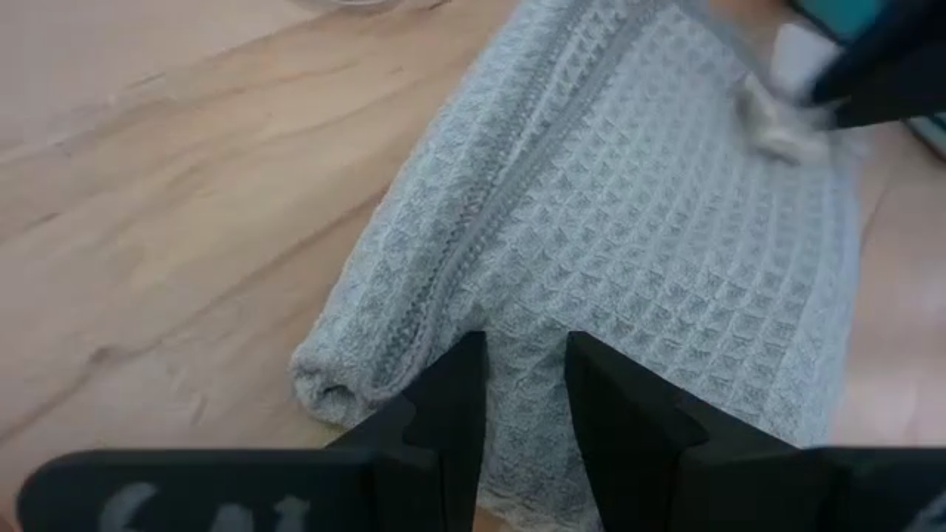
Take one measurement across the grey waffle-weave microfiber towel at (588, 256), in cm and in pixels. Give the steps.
True span ≈ 12.3 cm
Edge pixels: (412, 156), (836, 398)
Span in pixels = √((836 − 412)² + (398 − 156)²) = 488 px
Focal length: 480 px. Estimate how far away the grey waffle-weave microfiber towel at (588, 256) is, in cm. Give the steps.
Depth = focal length × true span / span in pixels = 480 × 12.3 / 488 = 12.1 cm
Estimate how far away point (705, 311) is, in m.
0.120
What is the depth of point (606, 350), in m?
0.093
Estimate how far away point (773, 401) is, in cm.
11.7
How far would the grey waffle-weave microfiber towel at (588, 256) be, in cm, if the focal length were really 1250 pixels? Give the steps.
Depth = focal length × true span / span in pixels = 1250 × 12.3 / 488 = 31.5 cm
